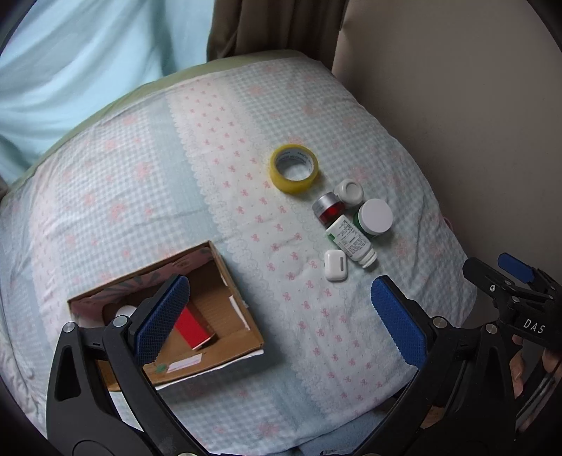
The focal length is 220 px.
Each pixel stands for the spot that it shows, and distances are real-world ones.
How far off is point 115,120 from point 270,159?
48.6 centimetres

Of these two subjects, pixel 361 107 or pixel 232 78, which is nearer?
pixel 232 78

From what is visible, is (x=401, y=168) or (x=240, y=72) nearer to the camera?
(x=401, y=168)

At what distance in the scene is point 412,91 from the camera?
51.3cm

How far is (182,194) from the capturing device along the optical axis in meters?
0.40

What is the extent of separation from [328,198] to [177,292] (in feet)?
1.09

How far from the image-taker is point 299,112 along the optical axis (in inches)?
19.95

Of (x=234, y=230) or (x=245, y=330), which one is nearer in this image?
(x=245, y=330)

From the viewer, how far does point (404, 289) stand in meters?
0.38

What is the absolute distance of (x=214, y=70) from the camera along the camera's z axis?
1.752 feet

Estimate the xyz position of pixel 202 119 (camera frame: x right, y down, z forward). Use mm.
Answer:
(-193, -237, 471)

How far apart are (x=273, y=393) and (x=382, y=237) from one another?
1.251 feet

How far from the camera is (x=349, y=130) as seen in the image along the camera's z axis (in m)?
0.51

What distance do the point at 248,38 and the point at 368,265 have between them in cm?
77.1

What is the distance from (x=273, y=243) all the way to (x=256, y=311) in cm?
13.0

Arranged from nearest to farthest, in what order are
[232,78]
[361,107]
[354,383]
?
[354,383], [232,78], [361,107]

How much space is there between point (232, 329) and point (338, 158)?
1.369ft

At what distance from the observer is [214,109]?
1.589ft

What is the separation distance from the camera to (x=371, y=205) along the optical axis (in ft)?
1.28

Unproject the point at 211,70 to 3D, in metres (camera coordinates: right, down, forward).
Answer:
(-0.213, -0.446, 0.533)

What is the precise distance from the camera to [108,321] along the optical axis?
288mm

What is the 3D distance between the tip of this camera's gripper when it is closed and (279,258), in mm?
266

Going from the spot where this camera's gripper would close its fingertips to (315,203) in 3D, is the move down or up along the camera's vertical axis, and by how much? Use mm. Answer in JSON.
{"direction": "up", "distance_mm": 56}

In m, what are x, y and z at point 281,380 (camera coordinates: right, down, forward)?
(0.002, 0.298, 0.306)

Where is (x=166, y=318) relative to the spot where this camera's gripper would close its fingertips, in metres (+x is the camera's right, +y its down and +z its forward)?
(-0.053, 0.013, -0.048)

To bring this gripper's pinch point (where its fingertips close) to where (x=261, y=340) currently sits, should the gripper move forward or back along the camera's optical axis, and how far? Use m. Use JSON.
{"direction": "forward", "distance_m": 0.124}

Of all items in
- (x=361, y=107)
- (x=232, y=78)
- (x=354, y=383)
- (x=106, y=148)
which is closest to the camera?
(x=354, y=383)
